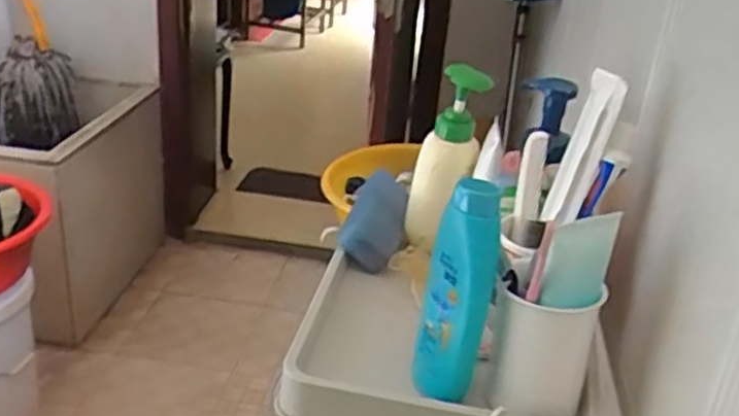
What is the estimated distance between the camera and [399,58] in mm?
2283

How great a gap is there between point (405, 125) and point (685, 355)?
198.2 cm

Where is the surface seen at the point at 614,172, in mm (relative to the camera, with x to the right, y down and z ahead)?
(186, -27, 591)

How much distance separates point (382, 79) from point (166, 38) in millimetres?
1009

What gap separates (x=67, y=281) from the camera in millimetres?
2015

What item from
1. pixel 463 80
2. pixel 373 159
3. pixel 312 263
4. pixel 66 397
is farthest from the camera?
pixel 312 263

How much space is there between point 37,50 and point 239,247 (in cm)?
80.8

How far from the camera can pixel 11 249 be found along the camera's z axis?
5.054 feet

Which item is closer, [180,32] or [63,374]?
[63,374]

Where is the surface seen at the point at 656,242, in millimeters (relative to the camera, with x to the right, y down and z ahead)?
(216, 26, 587)

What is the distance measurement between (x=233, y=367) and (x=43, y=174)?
0.658 meters

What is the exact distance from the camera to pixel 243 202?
2.801 meters

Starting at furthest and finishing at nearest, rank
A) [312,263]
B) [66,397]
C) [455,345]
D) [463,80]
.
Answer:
1. [312,263]
2. [66,397]
3. [463,80]
4. [455,345]

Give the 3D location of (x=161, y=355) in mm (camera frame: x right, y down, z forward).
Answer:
(-542, 385, 2025)

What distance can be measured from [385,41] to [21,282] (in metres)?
0.903

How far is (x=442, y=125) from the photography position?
2.370 feet

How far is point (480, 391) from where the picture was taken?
0.629 m

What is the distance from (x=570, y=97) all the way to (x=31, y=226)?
49.65 inches

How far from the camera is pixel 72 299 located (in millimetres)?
2053

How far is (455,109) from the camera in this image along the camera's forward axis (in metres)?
0.727

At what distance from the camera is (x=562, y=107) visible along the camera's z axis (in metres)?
0.706

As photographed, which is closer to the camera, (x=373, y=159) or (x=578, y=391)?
(x=578, y=391)

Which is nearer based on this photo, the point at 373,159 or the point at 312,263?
the point at 373,159
